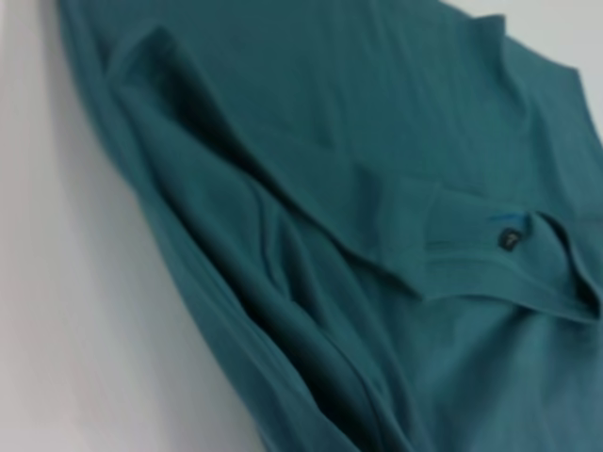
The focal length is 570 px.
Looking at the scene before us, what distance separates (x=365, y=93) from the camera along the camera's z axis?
1.241ft

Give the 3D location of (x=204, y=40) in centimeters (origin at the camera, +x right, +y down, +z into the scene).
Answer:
(-4.9, -10.3, 31.2)

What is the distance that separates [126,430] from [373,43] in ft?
1.000

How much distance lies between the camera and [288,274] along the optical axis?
29.3 cm

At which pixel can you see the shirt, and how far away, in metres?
(377, 235), 0.331 metres

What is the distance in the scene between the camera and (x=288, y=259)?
0.293m

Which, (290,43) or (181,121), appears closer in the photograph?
(181,121)

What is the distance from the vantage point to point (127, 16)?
0.285m

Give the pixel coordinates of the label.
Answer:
[509, 239]

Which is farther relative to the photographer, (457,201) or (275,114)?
(457,201)

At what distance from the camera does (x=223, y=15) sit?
12.92 inches

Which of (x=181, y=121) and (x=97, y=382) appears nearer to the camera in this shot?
(x=97, y=382)

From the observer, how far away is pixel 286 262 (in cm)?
29.3

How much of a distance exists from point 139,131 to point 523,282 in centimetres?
27.8

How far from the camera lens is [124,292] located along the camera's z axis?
0.763 ft

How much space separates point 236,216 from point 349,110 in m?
0.124

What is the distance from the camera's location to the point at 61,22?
0.869 feet

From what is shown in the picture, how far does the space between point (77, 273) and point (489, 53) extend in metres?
0.400

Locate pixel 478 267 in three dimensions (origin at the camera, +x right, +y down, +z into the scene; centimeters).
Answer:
(12.0, 2.5, 37.8)
